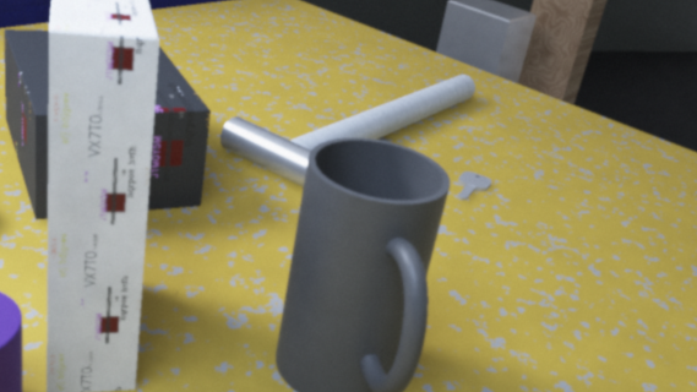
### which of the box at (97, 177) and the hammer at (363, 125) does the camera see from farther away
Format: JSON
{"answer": "hammer"}

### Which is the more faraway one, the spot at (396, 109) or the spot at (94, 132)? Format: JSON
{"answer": "spot at (396, 109)"}

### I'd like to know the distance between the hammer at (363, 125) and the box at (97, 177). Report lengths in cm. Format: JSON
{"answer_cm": 35.2}

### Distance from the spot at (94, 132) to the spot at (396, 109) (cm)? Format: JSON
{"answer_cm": 40.8}

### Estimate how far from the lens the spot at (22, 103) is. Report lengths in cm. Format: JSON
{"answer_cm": 50.3}

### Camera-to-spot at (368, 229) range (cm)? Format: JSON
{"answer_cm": 34.4}

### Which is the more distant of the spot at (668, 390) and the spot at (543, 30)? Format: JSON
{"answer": "spot at (543, 30)"}

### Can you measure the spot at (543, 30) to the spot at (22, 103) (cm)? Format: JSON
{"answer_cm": 162.0}

